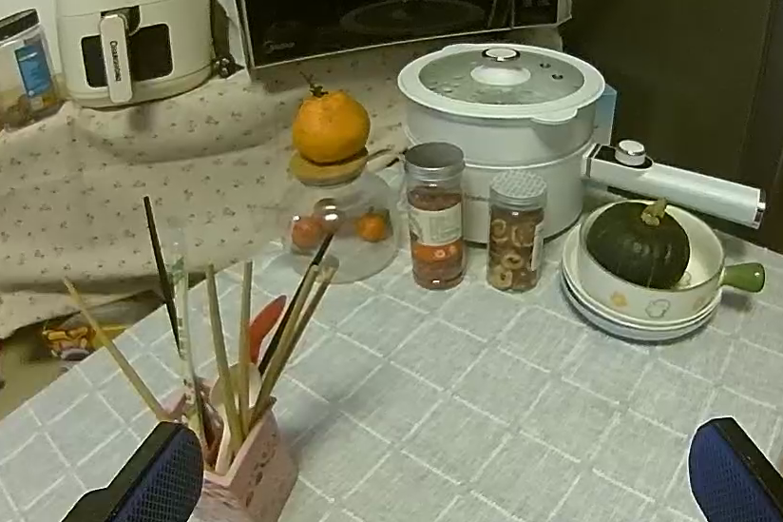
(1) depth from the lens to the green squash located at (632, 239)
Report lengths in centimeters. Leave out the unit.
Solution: 52.5
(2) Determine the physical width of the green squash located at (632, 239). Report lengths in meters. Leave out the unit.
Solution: 0.099
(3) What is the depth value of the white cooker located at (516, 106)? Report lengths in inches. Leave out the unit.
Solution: 22.7
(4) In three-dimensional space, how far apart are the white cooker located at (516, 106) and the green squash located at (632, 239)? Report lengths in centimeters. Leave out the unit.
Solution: 17.7
